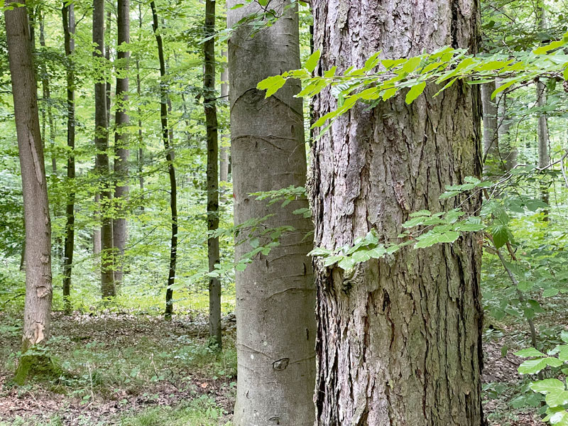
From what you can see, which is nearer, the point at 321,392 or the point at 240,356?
the point at 321,392

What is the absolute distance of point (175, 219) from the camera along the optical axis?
8.41 m

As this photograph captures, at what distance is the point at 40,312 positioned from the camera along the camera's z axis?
579cm

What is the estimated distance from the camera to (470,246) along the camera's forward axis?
154cm

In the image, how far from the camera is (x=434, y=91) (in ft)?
4.94

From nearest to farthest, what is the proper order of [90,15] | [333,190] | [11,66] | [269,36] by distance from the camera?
1. [333,190]
2. [269,36]
3. [11,66]
4. [90,15]

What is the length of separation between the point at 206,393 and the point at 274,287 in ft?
10.4

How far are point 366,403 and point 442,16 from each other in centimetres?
140

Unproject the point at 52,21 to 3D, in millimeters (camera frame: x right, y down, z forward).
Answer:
(-9908, -8203, 18031)

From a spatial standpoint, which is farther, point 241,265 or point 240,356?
point 240,356

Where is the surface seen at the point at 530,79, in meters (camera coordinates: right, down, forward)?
(0.72, -0.39, 1.23)

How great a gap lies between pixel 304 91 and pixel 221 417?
4298 millimetres

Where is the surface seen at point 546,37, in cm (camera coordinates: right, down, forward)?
(180, -120, 288)

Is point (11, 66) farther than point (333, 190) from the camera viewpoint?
Yes

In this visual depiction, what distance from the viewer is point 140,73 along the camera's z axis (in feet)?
48.1

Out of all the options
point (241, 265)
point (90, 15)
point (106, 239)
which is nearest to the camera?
point (241, 265)

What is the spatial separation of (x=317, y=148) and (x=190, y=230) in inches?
264

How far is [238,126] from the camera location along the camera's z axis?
3.15m

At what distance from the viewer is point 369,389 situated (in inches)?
57.7

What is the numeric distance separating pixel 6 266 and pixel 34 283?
9.92 metres

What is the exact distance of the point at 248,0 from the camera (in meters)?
2.39

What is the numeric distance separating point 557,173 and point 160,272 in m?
14.7

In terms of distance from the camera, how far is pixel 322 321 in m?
1.62
